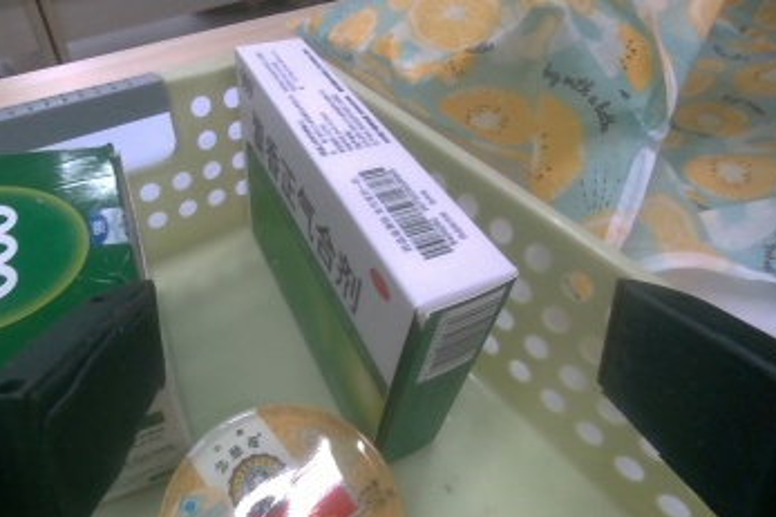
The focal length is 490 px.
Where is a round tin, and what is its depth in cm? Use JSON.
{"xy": [282, 475], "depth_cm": 14.6}
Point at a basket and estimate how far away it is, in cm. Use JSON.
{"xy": [540, 466], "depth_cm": 17.8}
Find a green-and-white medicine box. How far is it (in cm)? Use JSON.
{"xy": [394, 276], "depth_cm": 11.2}
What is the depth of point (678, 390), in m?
0.076
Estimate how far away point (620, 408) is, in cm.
9.0
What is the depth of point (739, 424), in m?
0.066
